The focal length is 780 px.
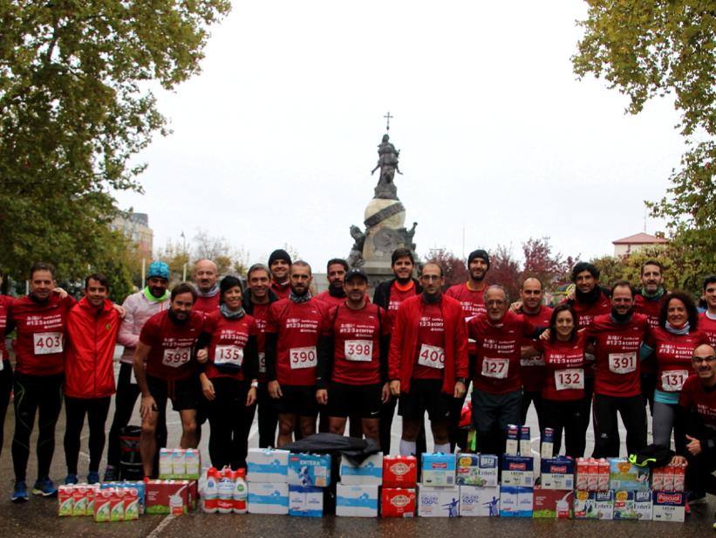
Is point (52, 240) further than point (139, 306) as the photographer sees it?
Yes

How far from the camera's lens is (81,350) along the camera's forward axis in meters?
6.56

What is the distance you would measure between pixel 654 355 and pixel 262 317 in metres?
3.47

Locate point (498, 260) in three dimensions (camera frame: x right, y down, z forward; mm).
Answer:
(9679, -570, 54435)

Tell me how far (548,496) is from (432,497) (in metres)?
0.94

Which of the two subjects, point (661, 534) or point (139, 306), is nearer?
point (661, 534)

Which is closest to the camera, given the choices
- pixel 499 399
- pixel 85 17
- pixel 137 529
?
pixel 137 529

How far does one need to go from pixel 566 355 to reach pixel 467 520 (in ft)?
5.42

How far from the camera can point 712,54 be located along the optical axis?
16.4 m

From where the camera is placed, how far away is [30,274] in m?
6.54

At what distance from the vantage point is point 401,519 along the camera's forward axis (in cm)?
613

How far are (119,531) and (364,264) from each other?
100.0 feet

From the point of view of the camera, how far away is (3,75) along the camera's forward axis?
17736 mm

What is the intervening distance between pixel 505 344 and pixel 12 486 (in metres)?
4.47

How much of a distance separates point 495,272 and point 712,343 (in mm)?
45215

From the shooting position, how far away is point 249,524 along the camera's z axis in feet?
19.3

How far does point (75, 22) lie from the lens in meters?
17.9

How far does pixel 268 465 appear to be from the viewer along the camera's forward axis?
6.18 meters

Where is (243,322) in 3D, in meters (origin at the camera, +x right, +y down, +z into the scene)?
(-0.99, 0.46, 6.75)

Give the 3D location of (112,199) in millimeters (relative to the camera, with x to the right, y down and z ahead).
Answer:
(-6551, -1846, 20706)

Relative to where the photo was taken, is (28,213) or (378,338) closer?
(378,338)

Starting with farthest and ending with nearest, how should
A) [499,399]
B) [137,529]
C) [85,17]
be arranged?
[85,17]
[499,399]
[137,529]

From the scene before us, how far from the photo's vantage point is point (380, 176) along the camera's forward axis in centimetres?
3899
